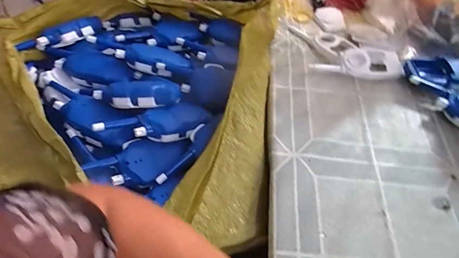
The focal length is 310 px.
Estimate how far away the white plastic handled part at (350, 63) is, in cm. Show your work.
Endpoints: (309, 64), (397, 77)
True span ≈ 15.2 cm
Span in the image = sqrt((397 - 309)^2 + (77 - 64)^2) = 89 px
Distance = focal length * true span / span in the image = 310 * 15.2 / 89 = 52.9 cm
